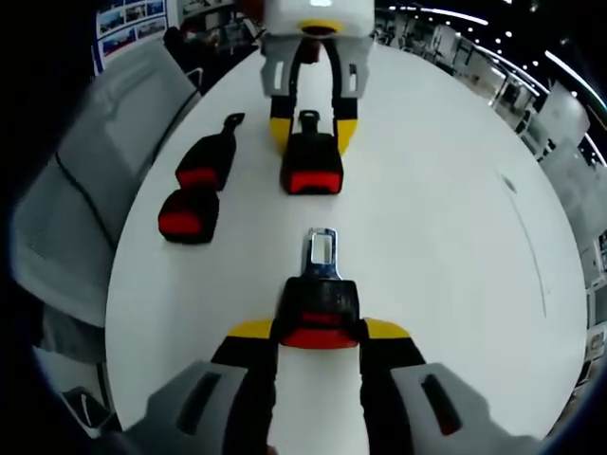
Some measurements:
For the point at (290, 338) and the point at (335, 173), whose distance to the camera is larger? the point at (335, 173)
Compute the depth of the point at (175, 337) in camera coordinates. 0.117 metres
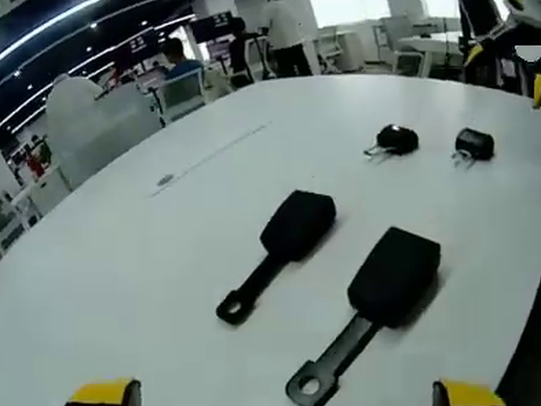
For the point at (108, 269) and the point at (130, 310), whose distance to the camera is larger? the point at (108, 269)
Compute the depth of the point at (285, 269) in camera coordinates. 0.239 metres
